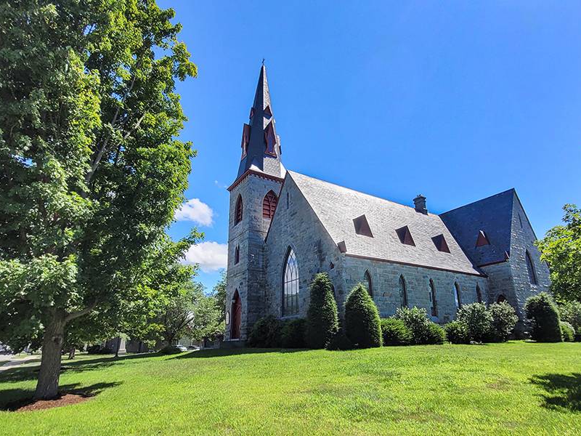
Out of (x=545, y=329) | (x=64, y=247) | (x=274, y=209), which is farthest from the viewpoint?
(x=274, y=209)

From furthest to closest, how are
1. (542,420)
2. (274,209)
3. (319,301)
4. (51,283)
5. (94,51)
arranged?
(274,209)
(319,301)
(94,51)
(51,283)
(542,420)

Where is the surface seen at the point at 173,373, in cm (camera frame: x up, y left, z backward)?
(-524, 396, -1133)

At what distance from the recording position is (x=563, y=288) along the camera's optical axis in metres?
9.81

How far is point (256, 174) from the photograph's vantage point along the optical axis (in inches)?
1051

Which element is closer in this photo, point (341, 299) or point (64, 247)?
point (64, 247)

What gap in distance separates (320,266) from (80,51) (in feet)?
47.4

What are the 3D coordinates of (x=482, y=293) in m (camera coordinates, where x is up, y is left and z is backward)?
(-5.35, -13.54, -23.74)

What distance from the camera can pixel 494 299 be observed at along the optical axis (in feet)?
77.9

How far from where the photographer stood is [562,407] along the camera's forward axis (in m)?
5.59

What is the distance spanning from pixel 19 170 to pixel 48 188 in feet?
3.35

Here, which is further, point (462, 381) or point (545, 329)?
point (545, 329)

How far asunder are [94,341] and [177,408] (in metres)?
4.78

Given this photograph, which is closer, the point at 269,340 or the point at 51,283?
the point at 51,283

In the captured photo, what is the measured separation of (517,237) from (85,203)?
28036mm

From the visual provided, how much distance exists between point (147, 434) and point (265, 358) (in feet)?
27.0

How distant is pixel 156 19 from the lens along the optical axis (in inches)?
404

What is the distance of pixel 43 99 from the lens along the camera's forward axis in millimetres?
6808

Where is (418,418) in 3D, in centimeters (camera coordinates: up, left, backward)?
(-313, -200, -526)

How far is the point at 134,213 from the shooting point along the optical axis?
8.62 meters

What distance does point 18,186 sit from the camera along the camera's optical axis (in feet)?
23.5

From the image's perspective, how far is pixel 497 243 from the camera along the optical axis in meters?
25.2

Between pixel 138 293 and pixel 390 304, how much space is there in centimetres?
1396
